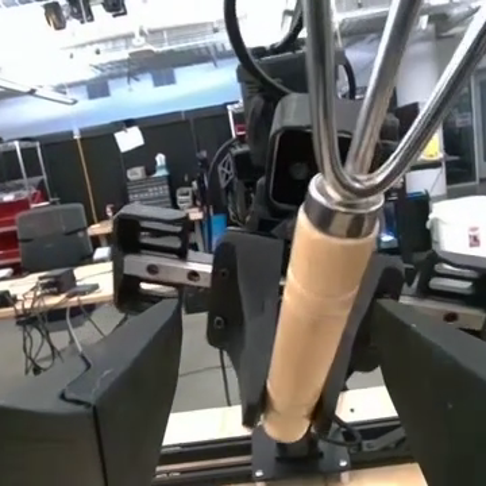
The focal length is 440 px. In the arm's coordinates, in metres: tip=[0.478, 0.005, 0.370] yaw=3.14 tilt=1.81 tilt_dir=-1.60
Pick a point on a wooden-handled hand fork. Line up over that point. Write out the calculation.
Wooden-handled hand fork: at (312, 311)
Going straight down, the gripper lands at: (281, 323)
Offset right in the picture ≈ 0.008 m
Offset up in the picture ≈ -0.006 m (as if seen from straight overhead; perspective puts the point's pixel above the landing spot)
Picture right, in the arm's axes = (cos(yaw), sin(yaw)) = (cos(3.14), sin(3.14)) = (-1.000, 0.002)
Picture up, in the arm's axes = (-sin(yaw), cos(yaw)) = (-0.002, -1.000)
Move = offset right · picture right + offset up · picture up = 0.008 · (-1.000, 0.002) + (-0.006) · (-0.002, -1.000) = (-0.008, 0.006) m
Goal = tip + move = (0.478, 0.005) + (-0.008, 0.006) = (0.470, 0.011) m
Distance to move = √((-0.008)² + 0.006²) = 0.010 m
Already lined up (within 0.02 m)? 0.010 < 0.02, so yes
